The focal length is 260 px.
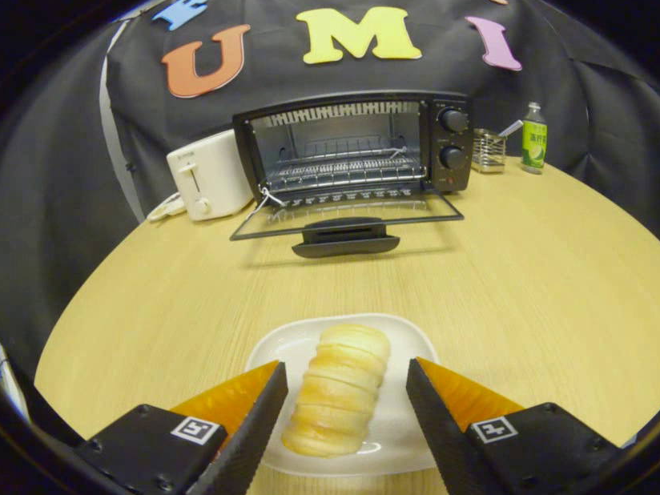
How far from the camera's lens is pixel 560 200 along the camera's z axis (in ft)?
1.070

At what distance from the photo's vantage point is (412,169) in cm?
36.6

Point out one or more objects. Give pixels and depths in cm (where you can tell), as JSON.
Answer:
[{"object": "green bottle", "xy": [534, 138], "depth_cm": 39.7}, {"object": "white pop-up toaster", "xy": [207, 176], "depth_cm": 37.8}, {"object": "small wire basket", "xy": [488, 150]}, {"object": "white plate", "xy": [403, 440], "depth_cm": 11.0}, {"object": "black toaster oven", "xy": [355, 144], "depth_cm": 50.0}]

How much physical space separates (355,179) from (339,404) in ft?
1.128

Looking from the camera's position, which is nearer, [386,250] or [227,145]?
[386,250]

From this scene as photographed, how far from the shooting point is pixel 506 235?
0.265m

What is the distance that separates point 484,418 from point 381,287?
16.6 cm

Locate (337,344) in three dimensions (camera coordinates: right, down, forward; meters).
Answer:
(0.004, 0.067, 0.150)

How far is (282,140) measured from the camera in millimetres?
465

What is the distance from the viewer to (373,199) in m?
0.387

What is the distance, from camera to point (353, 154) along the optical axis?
501 millimetres

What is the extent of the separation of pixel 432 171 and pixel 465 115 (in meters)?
0.107

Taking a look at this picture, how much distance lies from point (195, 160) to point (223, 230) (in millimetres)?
142

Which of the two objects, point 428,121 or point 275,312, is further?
point 428,121

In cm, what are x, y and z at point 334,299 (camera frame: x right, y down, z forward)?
(0.4, 5.3, 22.6)

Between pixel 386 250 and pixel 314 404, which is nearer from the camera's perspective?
pixel 314 404

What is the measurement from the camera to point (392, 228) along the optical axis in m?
0.309

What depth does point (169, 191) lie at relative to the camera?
0.800m
